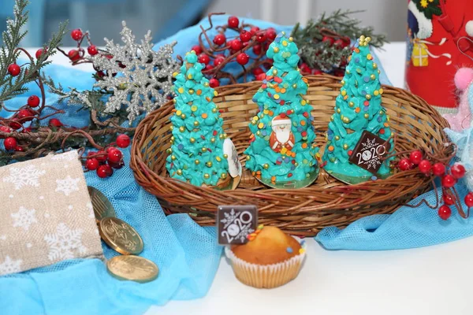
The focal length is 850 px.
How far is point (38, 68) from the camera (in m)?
0.906
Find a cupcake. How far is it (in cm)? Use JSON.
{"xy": [266, 258], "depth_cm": 76.2}
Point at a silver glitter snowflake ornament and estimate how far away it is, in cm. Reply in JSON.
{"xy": [135, 74], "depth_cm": 98.4}
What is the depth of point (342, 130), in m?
0.905
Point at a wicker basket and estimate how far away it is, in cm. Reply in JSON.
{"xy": [296, 201], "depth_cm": 80.6}
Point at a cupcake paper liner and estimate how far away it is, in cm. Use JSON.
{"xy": [265, 271], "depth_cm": 76.7}
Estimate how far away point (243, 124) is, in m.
1.027
